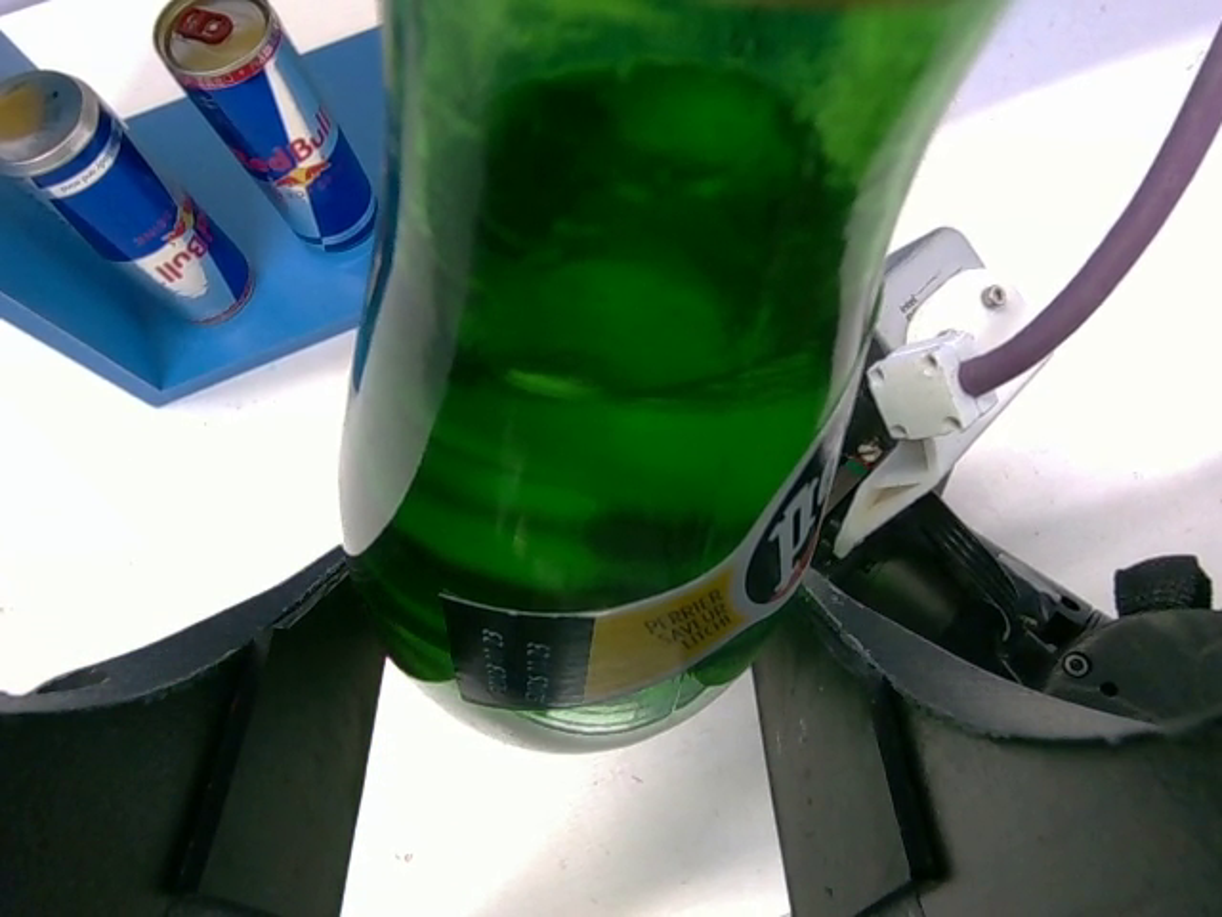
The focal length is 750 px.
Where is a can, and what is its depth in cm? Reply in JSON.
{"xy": [226, 48], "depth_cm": 31.2}
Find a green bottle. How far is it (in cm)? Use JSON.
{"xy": [642, 201], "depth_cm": 6.3}
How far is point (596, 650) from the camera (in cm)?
9.1
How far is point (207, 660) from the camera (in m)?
0.083
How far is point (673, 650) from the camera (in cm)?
9.6
